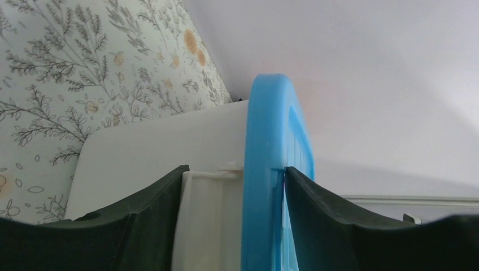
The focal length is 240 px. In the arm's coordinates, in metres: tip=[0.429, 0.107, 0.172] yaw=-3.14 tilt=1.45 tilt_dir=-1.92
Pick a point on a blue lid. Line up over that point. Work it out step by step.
Blue lid: pixel (278, 146)
Going straight down, the gripper lands at: (58, 181)
Gap right in the picture ≈ -0.014 m (measured in the arm's xy plane; from this camera angle, the point appears right of the landing spot)
Gap up in the picture ≈ 0.008 m
Picture right, in the arm's axes = (cos(yaw), sin(yaw)) = (cos(-3.14), sin(-3.14)) = (-1.000, -0.002)
Picture up, in the arm's axes = (-sin(yaw), cos(yaw)) = (0.002, -1.000)
Move = gap right × picture right + gap up × picture up = -0.014 × (-1.000, -0.002) + 0.008 × (0.002, -1.000) = (0.014, -0.008) m
New position = tip + move = (0.429, 0.107) + (0.014, -0.008) = (0.443, 0.099) m
Distance to move = √(0.014² + (-0.008)²) = 0.016 m
Lined up before moving (within 0.02 m)? 0.016 < 0.02, so yes
